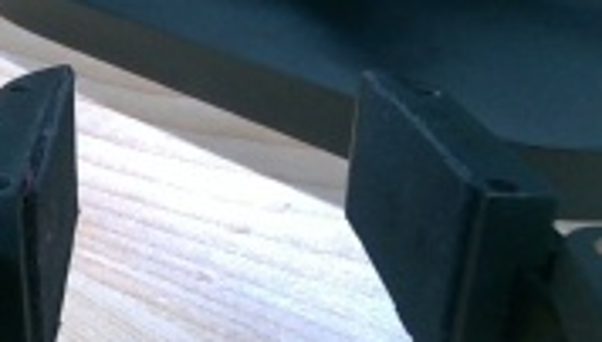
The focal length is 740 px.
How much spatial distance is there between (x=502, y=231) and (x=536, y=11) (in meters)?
0.163

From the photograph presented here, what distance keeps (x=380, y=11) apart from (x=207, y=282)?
10.1cm

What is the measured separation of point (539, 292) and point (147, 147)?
152 mm

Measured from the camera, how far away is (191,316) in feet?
0.604

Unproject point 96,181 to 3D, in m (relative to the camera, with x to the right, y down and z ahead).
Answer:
(-0.059, 0.003, 0.208)

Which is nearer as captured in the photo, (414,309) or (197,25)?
(414,309)

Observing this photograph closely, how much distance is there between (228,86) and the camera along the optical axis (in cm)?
20.6

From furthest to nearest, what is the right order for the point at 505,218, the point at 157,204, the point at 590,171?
the point at 157,204 → the point at 590,171 → the point at 505,218

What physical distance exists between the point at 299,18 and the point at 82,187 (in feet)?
0.281

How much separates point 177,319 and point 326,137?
6.1 cm

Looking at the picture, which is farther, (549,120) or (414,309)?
(549,120)

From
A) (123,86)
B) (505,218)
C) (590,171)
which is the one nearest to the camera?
(505,218)

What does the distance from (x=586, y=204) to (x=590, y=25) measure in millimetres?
64

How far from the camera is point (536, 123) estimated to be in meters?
0.206

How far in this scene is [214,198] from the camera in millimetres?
202

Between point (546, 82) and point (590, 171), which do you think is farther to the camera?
point (546, 82)

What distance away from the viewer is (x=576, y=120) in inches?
8.09

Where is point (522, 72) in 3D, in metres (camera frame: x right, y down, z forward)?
(0.059, -0.028, 0.215)

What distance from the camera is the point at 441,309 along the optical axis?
0.086m

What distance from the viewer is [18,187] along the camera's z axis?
0.231 ft

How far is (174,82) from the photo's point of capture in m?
0.219

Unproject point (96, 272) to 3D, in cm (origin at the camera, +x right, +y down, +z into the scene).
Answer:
(-5.4, 2.7, 19.2)

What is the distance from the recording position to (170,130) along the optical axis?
8.50 inches
